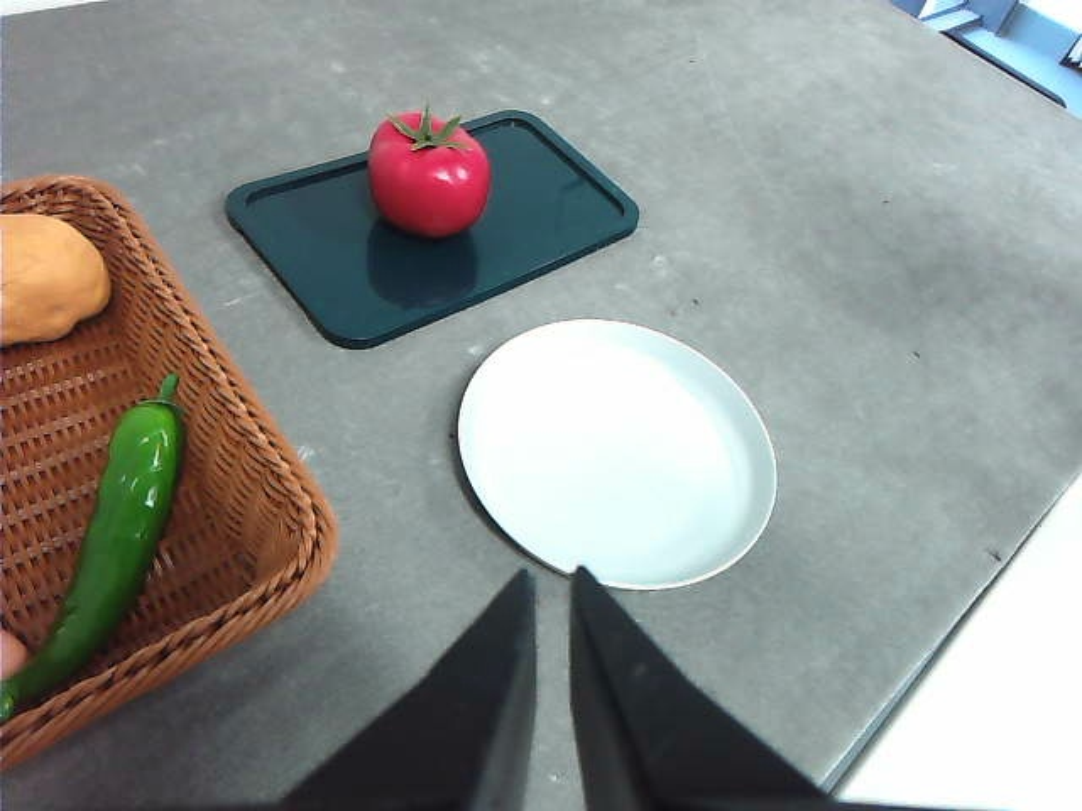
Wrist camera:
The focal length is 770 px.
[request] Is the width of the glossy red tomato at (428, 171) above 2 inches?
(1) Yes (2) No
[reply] 1
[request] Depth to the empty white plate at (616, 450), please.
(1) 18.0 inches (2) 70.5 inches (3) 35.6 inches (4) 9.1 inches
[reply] 1
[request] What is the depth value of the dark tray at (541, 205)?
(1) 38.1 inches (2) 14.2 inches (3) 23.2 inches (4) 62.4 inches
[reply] 3
